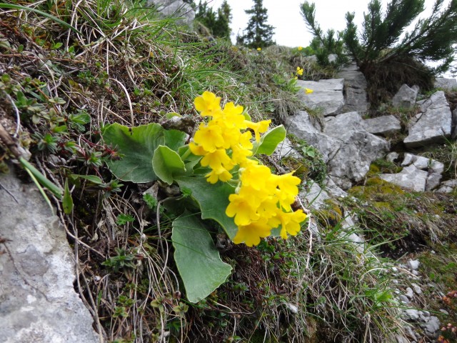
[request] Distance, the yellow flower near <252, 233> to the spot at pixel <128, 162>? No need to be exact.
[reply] about 11 centimetres
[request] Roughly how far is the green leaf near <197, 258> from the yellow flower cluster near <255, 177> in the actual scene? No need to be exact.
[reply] about 7 centimetres
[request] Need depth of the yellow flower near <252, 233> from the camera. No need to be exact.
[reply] about 28 centimetres
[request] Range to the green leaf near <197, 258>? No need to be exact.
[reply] about 30 centimetres
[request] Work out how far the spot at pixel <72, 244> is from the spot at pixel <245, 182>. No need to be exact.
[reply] about 12 centimetres
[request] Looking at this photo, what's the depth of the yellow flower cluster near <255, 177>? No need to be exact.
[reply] about 28 centimetres
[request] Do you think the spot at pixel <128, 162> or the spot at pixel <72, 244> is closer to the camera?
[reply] the spot at pixel <72, 244>
